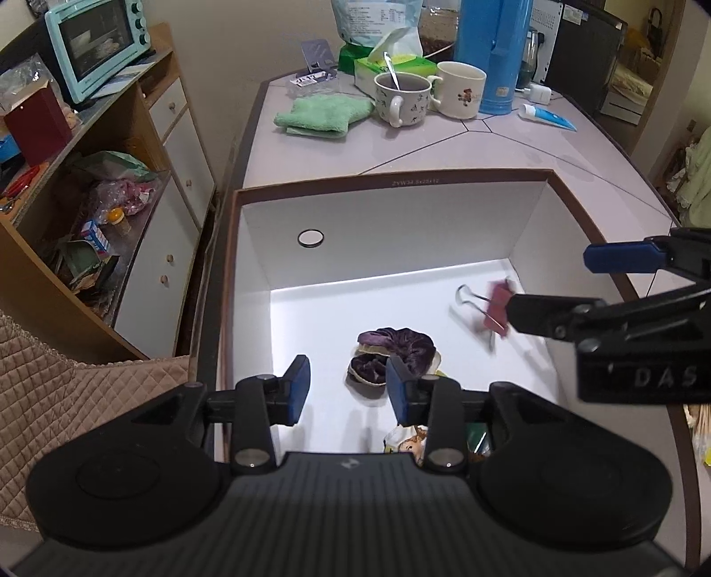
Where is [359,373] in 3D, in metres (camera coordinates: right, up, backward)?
(0.007, -0.063, -0.226)

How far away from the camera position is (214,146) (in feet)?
3.933

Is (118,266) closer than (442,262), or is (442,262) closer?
(442,262)

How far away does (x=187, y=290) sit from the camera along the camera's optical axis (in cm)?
105.8

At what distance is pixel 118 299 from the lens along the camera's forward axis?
0.649 metres

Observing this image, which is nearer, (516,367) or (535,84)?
(516,367)

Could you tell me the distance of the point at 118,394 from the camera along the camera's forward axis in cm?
54.2

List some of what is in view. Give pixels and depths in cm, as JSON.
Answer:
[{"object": "purple velvet scrunchie", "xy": [416, 348], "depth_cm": 23.0}]

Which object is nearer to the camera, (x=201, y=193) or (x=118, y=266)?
(x=118, y=266)

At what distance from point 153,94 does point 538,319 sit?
1.157m

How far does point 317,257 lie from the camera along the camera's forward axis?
10.62 inches

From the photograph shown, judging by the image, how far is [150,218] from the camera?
807 millimetres

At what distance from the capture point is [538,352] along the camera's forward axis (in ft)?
0.846

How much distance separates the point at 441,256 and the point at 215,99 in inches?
45.67

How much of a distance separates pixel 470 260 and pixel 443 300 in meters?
0.051

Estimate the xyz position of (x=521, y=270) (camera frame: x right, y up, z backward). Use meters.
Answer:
(0.166, 0.013, -0.292)

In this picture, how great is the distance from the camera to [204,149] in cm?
120.0

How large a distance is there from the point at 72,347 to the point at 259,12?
1132 millimetres
